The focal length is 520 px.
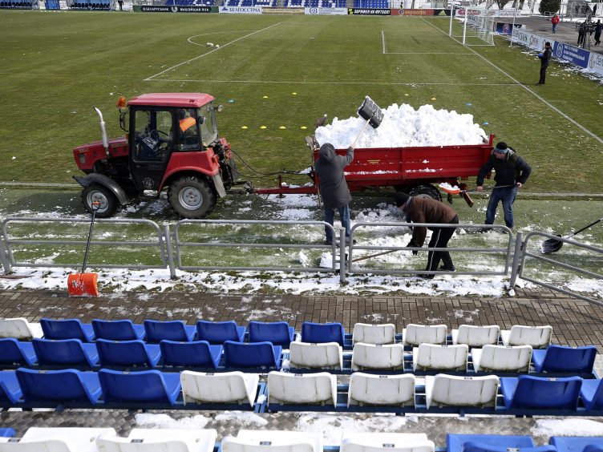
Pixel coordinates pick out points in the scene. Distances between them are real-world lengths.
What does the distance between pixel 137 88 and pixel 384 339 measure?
69.3 ft

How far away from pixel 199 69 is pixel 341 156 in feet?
68.1

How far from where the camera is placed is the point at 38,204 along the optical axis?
12349mm

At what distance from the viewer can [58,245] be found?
408 inches

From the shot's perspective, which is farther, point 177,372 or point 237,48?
point 237,48

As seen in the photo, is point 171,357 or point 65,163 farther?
point 65,163

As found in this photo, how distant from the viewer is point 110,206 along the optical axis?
11210mm

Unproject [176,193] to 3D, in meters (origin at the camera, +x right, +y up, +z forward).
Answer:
(-2.57, 0.67, 10.87)

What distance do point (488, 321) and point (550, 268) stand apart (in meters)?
2.55

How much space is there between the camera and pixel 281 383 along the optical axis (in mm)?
5082

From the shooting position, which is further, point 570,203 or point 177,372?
point 570,203

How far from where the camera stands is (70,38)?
3994 centimetres

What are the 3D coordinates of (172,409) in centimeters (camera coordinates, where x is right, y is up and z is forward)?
(-130, -186, 538)

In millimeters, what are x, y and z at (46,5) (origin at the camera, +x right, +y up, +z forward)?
(-33797, 29283, 70585)

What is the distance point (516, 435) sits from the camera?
4.78 metres

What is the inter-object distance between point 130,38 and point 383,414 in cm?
4095

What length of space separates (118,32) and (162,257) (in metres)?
40.2

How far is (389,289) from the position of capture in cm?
856

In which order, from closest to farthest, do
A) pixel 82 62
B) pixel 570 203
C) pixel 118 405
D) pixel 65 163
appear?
pixel 118 405 < pixel 570 203 < pixel 65 163 < pixel 82 62

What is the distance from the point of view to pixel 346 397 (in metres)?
5.43

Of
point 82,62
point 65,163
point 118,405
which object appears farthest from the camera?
point 82,62

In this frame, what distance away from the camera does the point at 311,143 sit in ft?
36.6

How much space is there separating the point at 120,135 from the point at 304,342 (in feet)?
45.9
